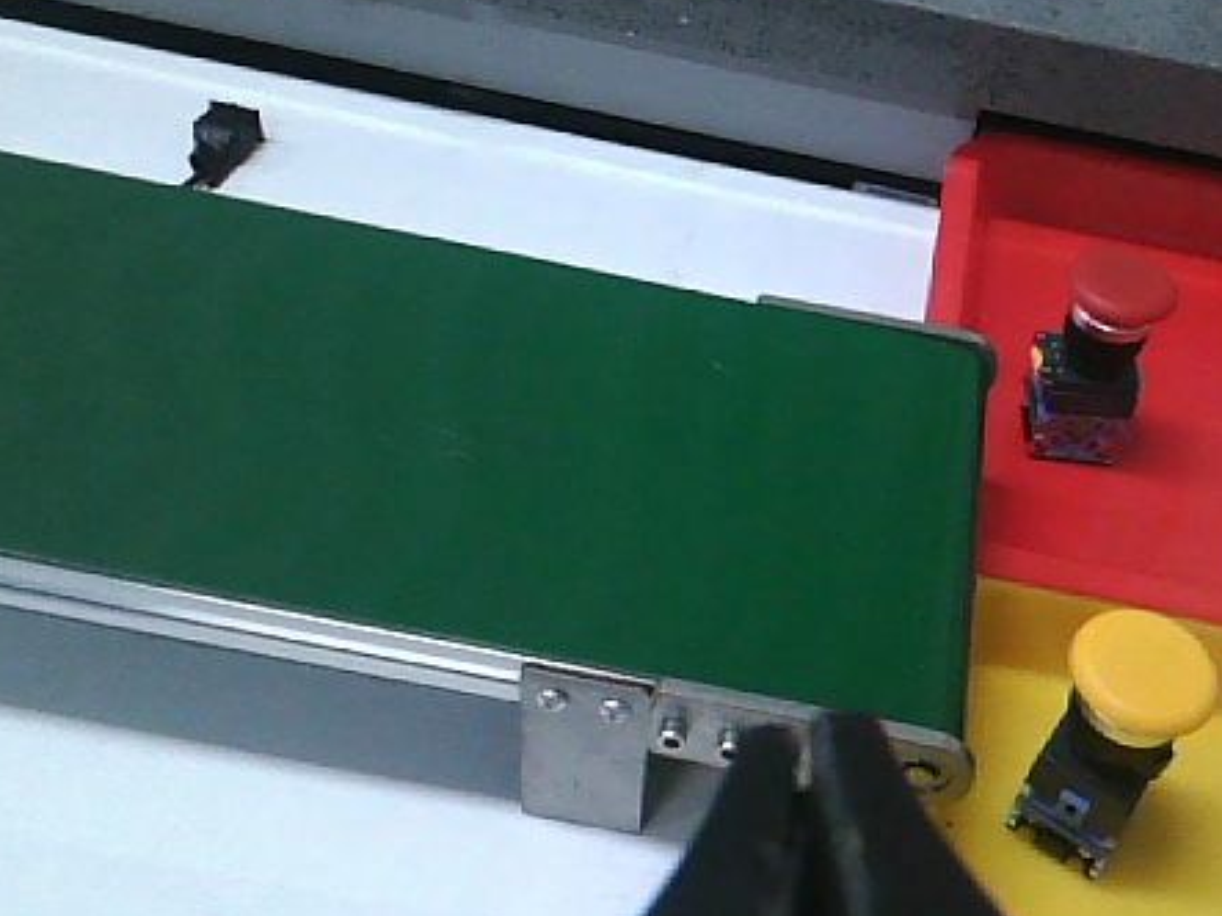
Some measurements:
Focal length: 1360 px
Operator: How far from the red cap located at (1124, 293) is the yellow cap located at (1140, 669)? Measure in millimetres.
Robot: About 156 mm.
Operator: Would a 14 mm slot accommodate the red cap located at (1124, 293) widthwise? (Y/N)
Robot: N.
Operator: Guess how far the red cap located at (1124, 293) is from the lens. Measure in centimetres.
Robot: Looks like 45.4 cm.
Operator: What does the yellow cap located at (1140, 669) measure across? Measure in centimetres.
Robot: About 3.5 cm, judging by the image.
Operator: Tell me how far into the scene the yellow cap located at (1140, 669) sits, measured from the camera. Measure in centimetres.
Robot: Estimated at 34.4 cm.
